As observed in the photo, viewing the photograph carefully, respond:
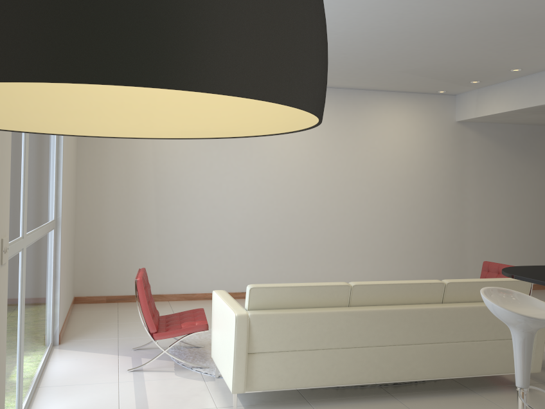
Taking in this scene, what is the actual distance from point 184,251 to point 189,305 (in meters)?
0.78

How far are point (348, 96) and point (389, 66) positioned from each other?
1.61 metres

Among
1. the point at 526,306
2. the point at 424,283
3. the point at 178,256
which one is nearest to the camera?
the point at 526,306

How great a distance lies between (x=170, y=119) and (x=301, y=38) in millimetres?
499

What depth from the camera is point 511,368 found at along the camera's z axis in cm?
473

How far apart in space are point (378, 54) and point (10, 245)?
15.4ft

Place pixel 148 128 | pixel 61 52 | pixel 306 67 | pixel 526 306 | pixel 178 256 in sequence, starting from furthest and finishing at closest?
pixel 178 256, pixel 526 306, pixel 148 128, pixel 306 67, pixel 61 52

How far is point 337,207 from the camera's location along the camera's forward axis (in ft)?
28.8

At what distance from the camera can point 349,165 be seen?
8813mm

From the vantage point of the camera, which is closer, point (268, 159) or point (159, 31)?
point (159, 31)

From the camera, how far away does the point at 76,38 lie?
0.50m

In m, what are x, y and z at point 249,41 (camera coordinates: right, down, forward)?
(-0.02, -0.17, 0.57)

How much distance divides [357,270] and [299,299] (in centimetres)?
484

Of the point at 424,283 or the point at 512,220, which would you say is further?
the point at 512,220

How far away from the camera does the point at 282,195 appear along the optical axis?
336 inches

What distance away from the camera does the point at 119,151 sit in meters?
7.88

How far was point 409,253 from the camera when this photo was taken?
359 inches

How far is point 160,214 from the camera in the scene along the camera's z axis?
8.07m

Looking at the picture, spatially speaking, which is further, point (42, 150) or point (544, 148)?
point (544, 148)

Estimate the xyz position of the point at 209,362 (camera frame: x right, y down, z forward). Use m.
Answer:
(-0.59, 1.45, 5.31)

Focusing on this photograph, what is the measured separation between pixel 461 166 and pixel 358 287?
5732mm

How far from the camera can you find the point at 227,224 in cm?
833

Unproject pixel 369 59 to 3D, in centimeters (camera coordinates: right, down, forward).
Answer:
(116, -175, 682)
